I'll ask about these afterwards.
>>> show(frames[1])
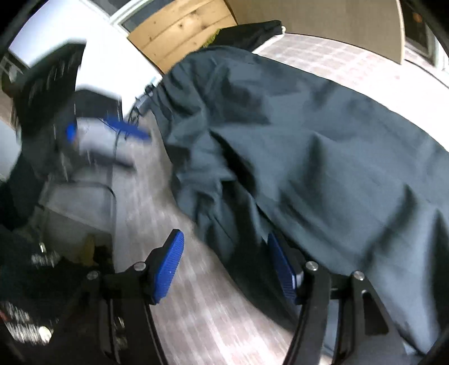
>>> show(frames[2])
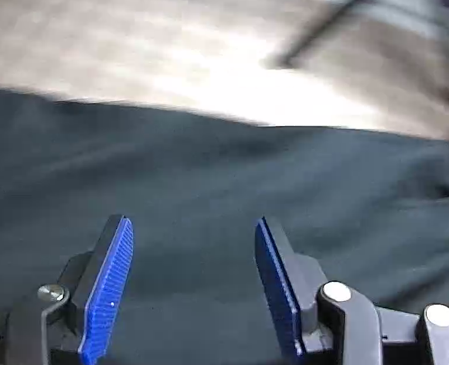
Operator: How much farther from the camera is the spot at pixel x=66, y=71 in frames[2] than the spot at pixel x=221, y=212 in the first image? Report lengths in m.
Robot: 0.142 meters
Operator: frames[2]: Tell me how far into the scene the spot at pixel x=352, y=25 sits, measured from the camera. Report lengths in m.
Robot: 0.344 meters
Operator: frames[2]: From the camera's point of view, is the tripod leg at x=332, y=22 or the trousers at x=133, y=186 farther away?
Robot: The tripod leg
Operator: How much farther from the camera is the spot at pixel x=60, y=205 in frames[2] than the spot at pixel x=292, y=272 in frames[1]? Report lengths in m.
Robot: 0.146 meters
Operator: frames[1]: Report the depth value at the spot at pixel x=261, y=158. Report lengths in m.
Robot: 0.127 meters
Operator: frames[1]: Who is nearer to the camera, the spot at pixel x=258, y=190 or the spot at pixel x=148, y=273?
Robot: The spot at pixel x=148, y=273
